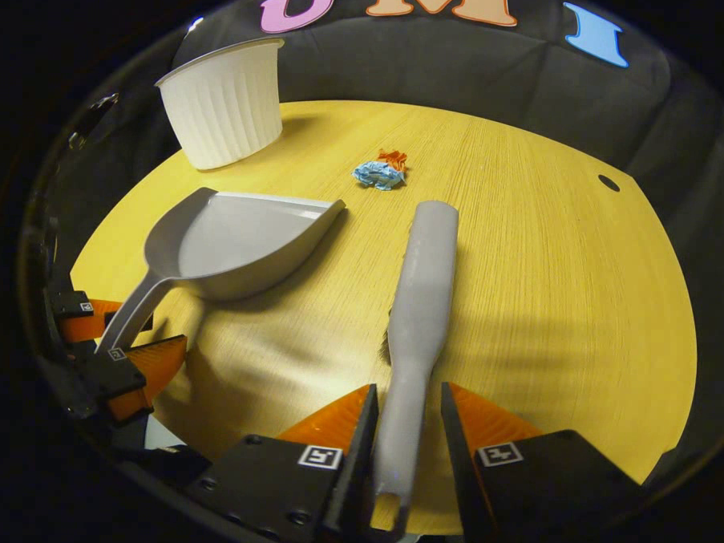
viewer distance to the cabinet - No cabinet visible.
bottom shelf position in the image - Bottom shelf not visible.
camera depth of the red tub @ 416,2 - Not in the image.
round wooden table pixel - 552,305
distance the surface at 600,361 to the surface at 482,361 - 12.1 centimetres.
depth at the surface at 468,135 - 34.1 centimetres.
